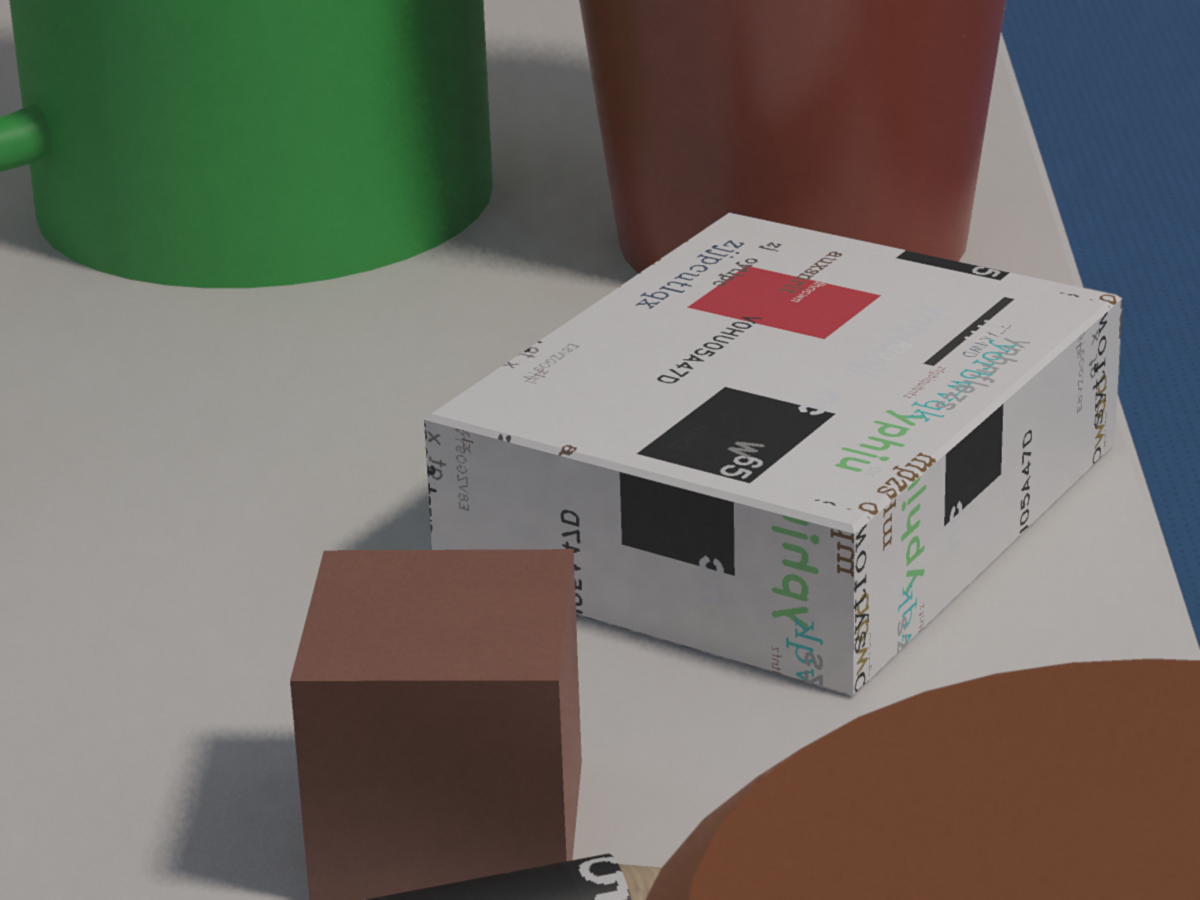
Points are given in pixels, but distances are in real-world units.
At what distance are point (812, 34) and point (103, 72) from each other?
0.417 ft

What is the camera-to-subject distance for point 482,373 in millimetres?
523

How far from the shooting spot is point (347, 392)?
518 mm

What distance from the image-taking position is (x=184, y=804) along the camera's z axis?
0.408 metres

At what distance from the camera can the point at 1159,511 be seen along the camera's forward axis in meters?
2.246

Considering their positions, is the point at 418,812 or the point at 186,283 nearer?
the point at 418,812

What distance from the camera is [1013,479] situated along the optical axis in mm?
458

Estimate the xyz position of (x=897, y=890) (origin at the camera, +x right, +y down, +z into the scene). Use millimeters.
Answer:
(19, 28, 197)

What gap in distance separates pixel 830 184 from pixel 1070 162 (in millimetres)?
2368

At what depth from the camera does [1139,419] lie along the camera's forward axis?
2.379 metres

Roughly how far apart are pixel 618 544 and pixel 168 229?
151 mm

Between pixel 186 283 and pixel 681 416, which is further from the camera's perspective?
pixel 186 283

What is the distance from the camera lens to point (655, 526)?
433mm

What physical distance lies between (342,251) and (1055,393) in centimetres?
15.1

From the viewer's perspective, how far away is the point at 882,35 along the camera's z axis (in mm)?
515

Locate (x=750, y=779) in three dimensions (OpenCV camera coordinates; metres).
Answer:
(0.020, 0.044, 0.409)

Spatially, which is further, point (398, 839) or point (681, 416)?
point (681, 416)

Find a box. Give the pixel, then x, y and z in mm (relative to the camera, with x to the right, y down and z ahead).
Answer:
[783, 442], at (26, -1, 437)
